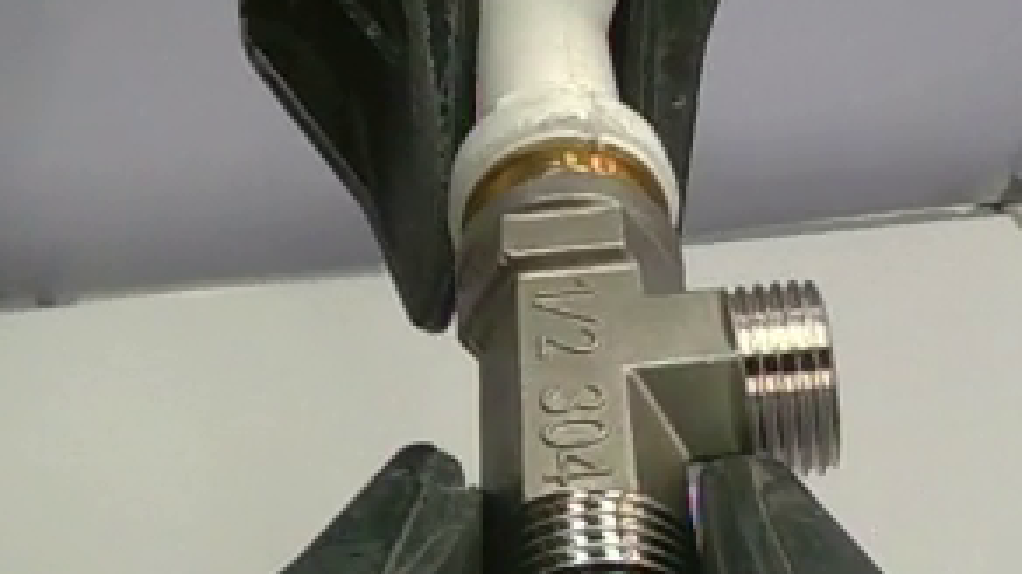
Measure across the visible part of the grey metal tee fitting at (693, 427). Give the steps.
Real size ≈ 3.7 cm
Edges: (483, 445), (839, 416)
Size in pixels = √((839 - 483)² + (445 - 416)²) = 357 px
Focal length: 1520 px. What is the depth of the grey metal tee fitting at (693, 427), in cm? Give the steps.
Distance = focal length × real size / size in pixels = 1520 × 3.7 / 357 = 15.8 cm
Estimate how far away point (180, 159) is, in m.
0.82
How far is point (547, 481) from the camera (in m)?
0.14
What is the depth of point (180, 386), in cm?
77.5
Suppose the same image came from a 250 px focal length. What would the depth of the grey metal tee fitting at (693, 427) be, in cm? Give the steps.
Distance = focal length × real size / size in pixels = 250 × 3.7 / 357 = 2.6 cm
